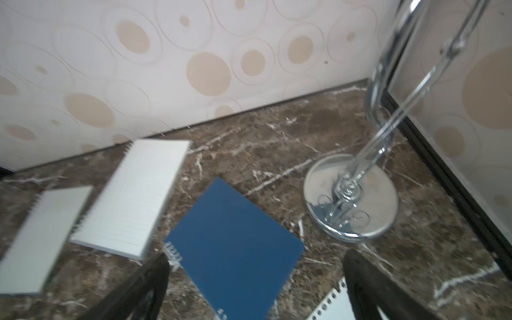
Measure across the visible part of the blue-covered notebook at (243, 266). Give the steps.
Physical span ≈ 21.4 cm
Endpoints: (183, 218), (278, 294)
Span in pixels = √((278 - 183)² + (294 - 218)²) = 122 px
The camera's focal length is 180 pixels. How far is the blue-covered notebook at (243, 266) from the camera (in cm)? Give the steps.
Distance from the camera = focal length · physical span / span in pixels = 180 · 21.4 / 122 = 31.6 cm
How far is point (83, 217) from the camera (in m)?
0.416
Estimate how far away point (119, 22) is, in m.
0.341
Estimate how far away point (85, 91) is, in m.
0.435
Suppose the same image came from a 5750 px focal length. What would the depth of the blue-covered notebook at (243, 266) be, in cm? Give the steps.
Distance from the camera = focal length · physical span / span in pixels = 5750 · 21.4 / 122 = 1008.6 cm
